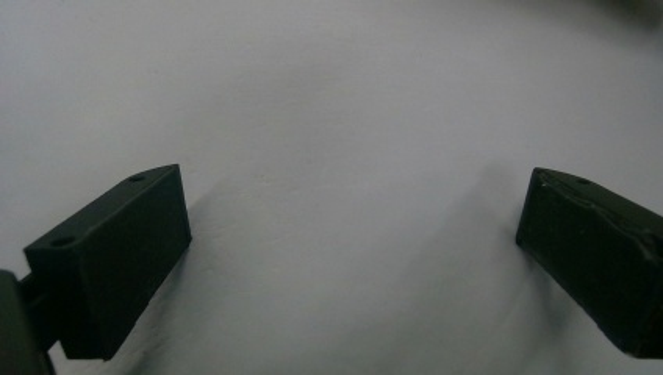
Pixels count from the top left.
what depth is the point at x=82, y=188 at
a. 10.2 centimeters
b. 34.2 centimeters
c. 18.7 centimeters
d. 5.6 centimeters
a
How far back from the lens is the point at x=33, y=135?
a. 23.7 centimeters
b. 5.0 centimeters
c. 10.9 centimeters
c
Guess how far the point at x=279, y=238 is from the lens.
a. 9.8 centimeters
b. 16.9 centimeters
a
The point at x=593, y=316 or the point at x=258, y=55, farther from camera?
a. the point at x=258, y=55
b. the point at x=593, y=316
a
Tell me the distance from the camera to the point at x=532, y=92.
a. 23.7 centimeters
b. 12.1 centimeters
b
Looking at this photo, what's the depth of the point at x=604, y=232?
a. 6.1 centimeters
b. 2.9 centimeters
a
